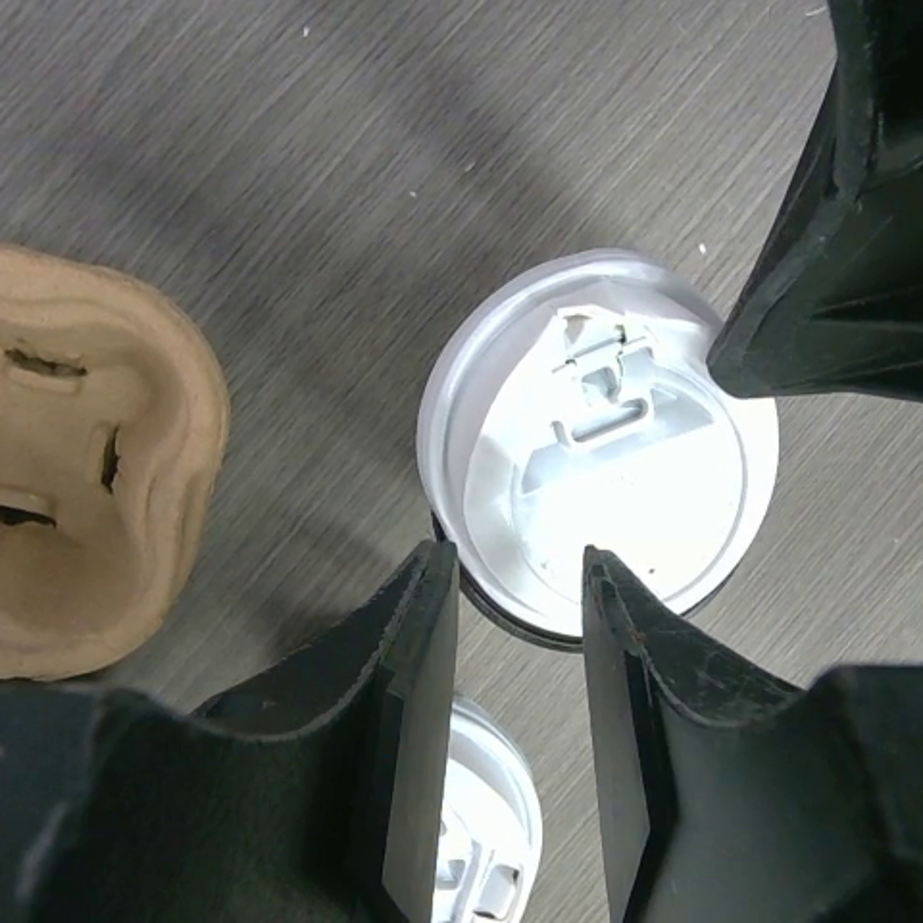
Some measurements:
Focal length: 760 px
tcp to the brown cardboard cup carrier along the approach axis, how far approx. 57 mm
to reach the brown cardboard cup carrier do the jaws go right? nope
